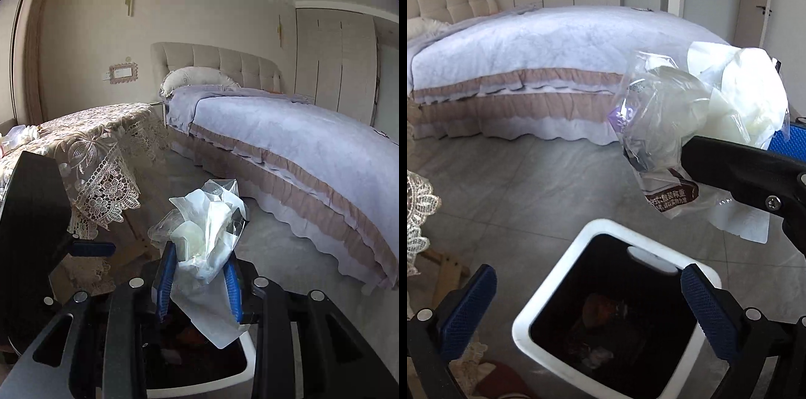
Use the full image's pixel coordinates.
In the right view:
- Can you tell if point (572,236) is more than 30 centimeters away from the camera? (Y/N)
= Y
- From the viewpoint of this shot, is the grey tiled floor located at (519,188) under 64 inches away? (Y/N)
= Y
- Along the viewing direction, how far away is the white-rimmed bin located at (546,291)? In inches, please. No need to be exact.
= 10
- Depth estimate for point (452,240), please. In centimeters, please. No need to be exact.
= 59
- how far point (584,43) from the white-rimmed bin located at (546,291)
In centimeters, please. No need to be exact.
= 65
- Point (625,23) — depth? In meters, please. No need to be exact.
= 0.53
